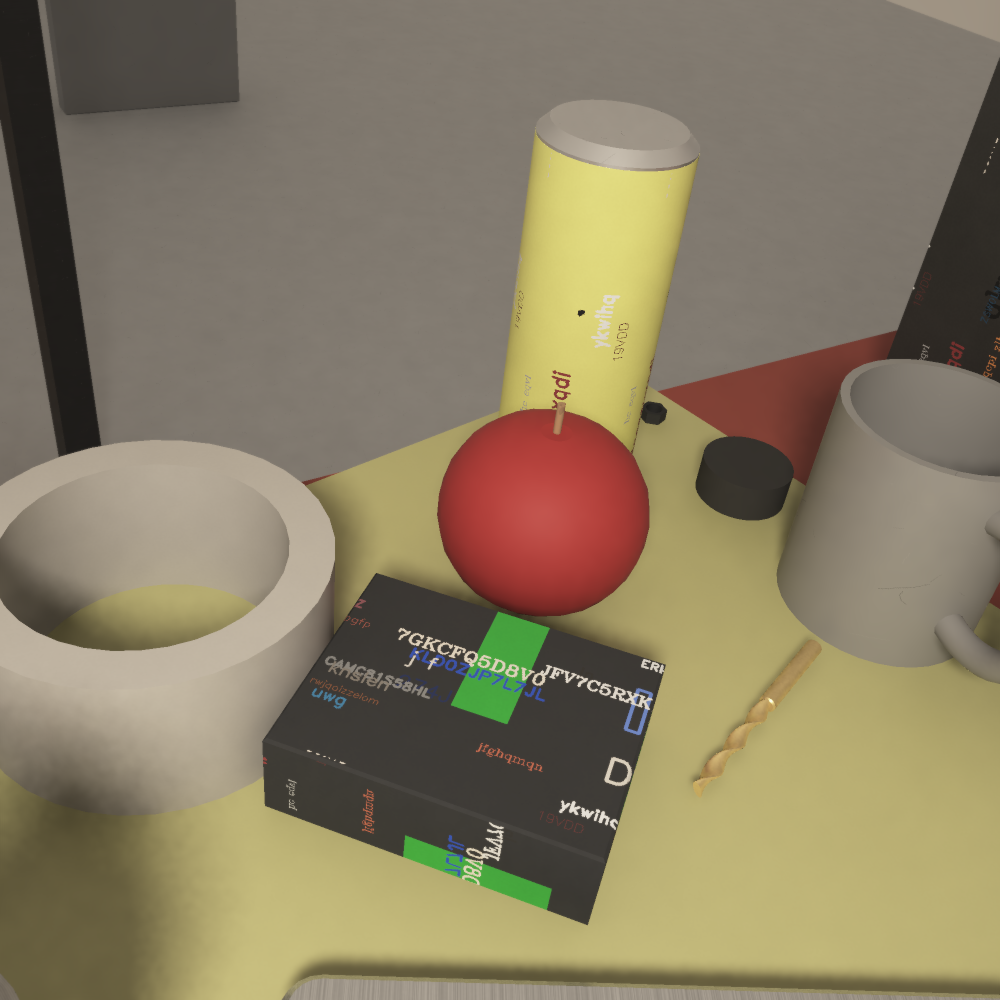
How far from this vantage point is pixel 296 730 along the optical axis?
27.5 cm

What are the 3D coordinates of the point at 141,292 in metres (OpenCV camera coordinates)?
(-0.746, -0.432, 2.262)

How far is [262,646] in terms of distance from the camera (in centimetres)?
26.9

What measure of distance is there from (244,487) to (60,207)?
1.299 m

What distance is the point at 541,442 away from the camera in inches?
12.87

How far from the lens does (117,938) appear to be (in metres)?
0.256

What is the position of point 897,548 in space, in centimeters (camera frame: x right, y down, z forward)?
(12.1, 1.5, 33.1)

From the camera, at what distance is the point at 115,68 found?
2983 mm

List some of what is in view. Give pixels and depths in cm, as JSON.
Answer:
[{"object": "cap", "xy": [744, 478], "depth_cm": 40.6}]

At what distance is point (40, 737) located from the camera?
10.49 inches

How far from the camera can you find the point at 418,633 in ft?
1.005

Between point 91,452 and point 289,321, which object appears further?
point 289,321

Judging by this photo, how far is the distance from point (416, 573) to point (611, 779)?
0.119m

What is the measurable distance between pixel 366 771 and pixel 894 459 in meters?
0.175

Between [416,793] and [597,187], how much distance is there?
187 mm

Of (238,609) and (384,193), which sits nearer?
(238,609)

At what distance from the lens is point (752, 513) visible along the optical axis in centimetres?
40.9

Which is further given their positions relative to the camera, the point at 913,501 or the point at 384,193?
the point at 384,193
